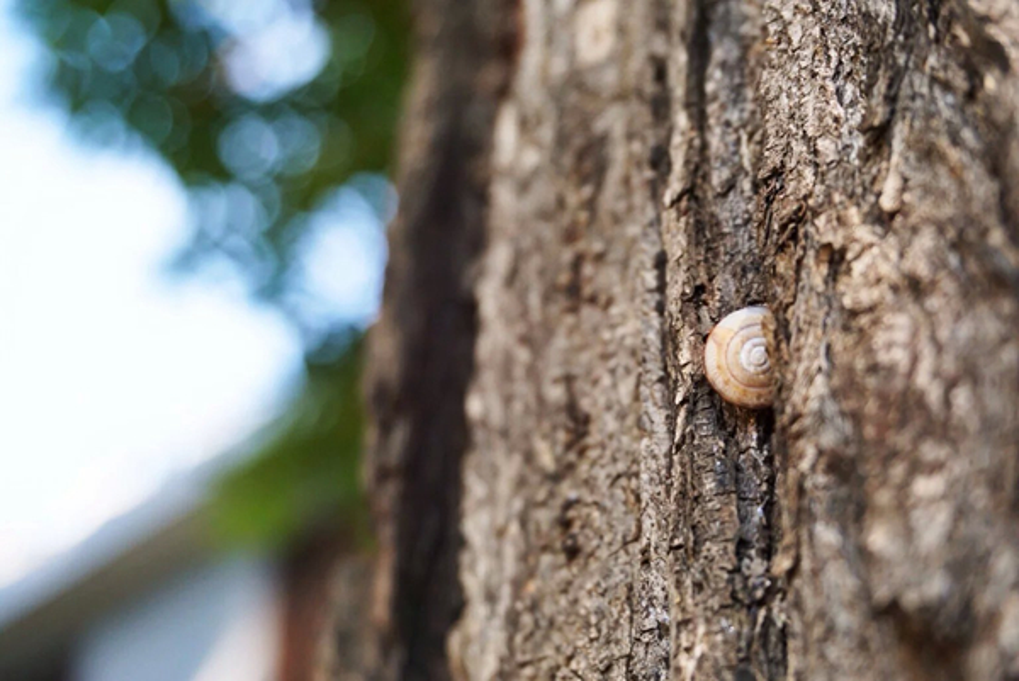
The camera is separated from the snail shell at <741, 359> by 21 cm.
